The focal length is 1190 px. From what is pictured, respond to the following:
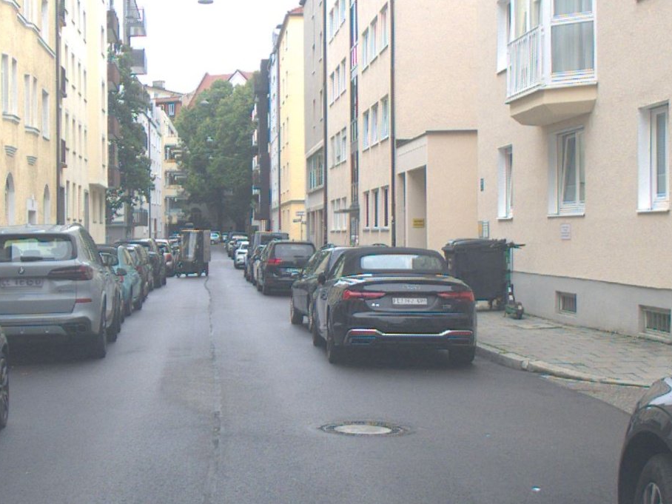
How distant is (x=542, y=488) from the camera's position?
290 inches

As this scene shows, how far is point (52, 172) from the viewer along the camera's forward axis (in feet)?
145

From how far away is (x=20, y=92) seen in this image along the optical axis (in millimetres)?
36170

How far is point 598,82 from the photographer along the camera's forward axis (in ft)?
60.2

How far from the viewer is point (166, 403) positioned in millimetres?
11096

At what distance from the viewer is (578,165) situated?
2007 centimetres

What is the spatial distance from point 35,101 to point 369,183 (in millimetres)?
11996

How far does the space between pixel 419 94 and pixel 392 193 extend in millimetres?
3152

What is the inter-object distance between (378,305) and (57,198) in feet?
108

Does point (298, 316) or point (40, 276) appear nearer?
point (40, 276)

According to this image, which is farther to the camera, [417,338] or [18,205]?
[18,205]

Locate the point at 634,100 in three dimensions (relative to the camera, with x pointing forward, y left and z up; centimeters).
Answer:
(1696, -412, 200)

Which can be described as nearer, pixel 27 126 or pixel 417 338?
pixel 417 338

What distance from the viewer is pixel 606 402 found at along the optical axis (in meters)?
11.2

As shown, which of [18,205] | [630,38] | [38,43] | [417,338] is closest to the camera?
[417,338]

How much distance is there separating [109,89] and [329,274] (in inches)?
2115

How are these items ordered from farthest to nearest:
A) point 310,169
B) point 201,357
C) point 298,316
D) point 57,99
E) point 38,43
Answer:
point 310,169 → point 57,99 → point 38,43 → point 298,316 → point 201,357

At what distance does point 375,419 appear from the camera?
392 inches

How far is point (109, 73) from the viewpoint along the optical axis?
64809 millimetres

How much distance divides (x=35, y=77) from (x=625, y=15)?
83.9 ft

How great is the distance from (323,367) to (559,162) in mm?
8358

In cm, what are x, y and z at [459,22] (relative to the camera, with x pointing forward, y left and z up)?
(3641, -368, 660)

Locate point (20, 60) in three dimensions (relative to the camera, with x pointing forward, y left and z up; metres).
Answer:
(36.35, 9.79, 5.66)
